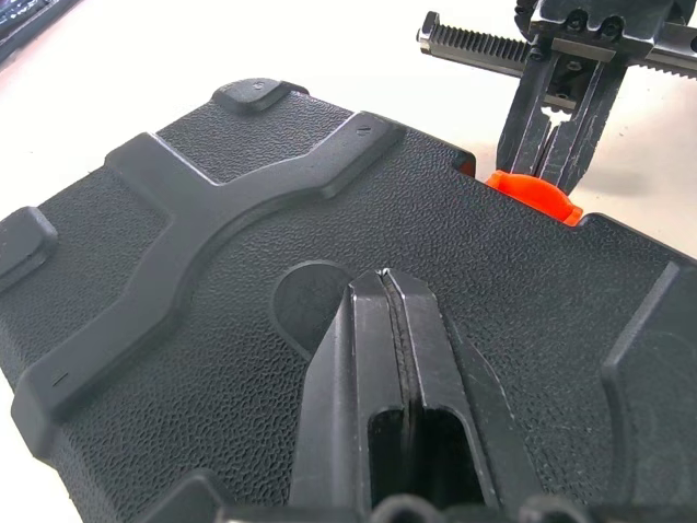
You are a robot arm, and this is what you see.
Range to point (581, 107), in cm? 13.9 cm
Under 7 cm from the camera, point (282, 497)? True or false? False
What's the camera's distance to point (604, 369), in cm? 9.9 cm
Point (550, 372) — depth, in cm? 9.9 cm
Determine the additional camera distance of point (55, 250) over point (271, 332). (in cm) 2.5 cm
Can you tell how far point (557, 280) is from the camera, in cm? 11.2 cm
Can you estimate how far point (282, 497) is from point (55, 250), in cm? 10.9 cm
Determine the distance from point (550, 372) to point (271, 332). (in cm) 6.9 cm
